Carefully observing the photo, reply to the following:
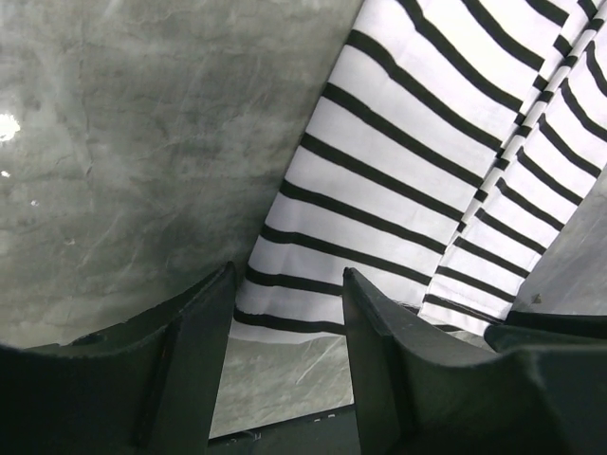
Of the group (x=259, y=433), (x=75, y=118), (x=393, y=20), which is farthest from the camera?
(x=259, y=433)

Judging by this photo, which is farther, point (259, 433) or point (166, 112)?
point (259, 433)

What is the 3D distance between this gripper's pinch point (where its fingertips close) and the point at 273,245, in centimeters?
1.3

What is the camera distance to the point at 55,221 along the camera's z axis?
114 mm

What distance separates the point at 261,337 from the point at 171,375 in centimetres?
8.2

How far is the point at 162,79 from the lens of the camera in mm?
110

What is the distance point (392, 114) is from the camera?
0.487 ft

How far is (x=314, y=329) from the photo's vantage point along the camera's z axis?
17.1 cm

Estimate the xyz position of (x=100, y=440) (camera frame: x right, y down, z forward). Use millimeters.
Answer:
(-33, 34, 60)

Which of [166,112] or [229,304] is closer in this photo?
[166,112]

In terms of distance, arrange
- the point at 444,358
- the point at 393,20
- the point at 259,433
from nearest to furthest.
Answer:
1. the point at 444,358
2. the point at 393,20
3. the point at 259,433

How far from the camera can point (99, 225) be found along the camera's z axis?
12.1 centimetres

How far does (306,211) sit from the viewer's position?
0.152 meters

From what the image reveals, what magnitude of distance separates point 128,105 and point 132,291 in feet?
0.219

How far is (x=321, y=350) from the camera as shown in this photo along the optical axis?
203 mm

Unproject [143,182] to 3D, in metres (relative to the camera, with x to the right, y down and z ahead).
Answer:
(-0.052, -0.016, 0.121)

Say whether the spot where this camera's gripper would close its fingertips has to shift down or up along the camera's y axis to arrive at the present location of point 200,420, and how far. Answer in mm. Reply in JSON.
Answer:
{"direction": "down", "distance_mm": 37}

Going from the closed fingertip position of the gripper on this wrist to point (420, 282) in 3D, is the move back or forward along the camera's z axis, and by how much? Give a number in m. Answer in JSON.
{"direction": "forward", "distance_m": 0.044}

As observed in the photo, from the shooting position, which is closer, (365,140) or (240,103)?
(240,103)

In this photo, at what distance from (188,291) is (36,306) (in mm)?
57

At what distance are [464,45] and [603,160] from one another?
147 mm

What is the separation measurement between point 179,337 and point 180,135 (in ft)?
0.217

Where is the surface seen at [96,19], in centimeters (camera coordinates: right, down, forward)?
(-5.4, -5.6, 9.7)

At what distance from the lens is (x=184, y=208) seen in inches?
5.17

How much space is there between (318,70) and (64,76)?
78mm

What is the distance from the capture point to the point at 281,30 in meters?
0.119

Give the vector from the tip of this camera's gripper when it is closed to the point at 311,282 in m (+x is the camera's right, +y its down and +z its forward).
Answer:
(0.010, 0.005, 0.016)
